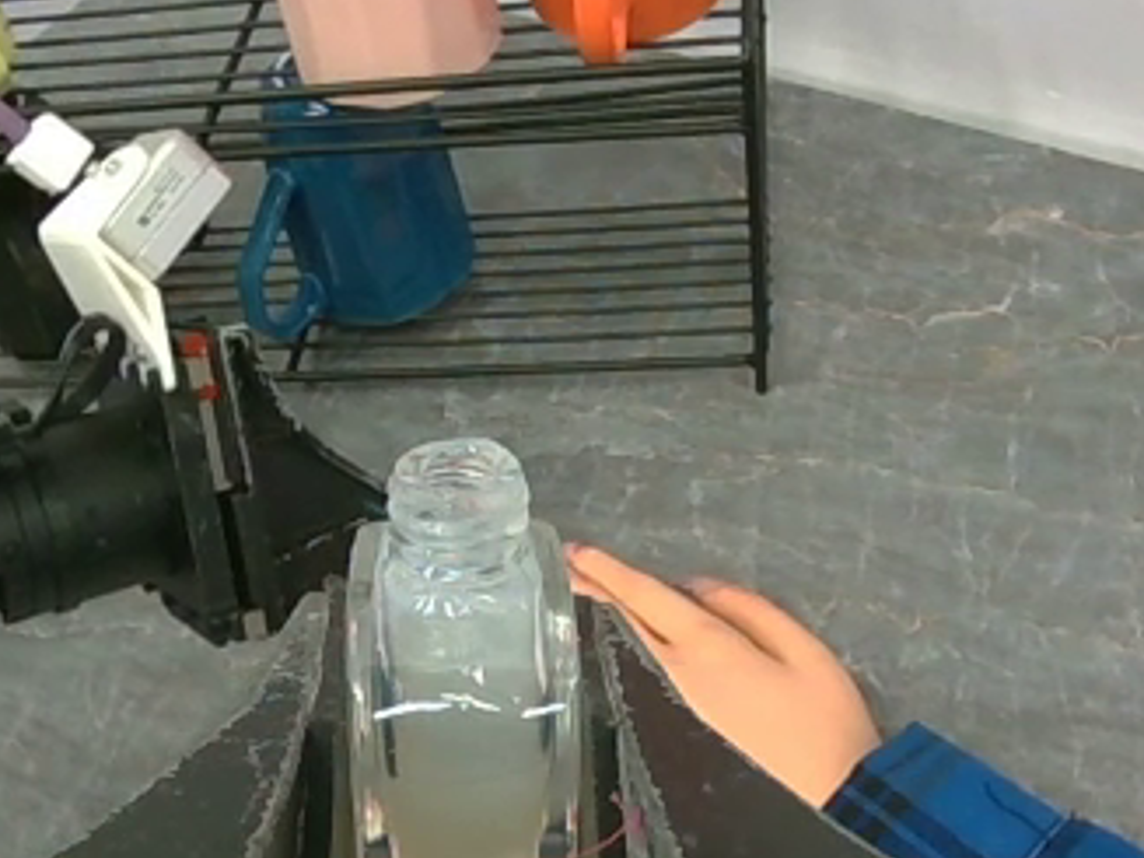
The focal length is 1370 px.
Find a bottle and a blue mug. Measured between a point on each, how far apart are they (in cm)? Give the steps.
Bottle: at (456, 600), depth ≈ 11.8 cm
Blue mug: at (379, 232), depth ≈ 59.5 cm
Difference in the image plane ≈ 11.5 cm
Depth difference = 59.5 − 11.8 = 47.7 cm
Total distance = √(difference in the image plane² + depth difference²) = √(11.5² + 47.7²) = 49.1 cm
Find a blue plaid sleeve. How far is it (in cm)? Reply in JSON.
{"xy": [932, 807], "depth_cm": 40.7}
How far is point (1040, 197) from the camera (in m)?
0.63
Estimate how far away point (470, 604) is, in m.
0.12
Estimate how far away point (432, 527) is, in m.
0.12
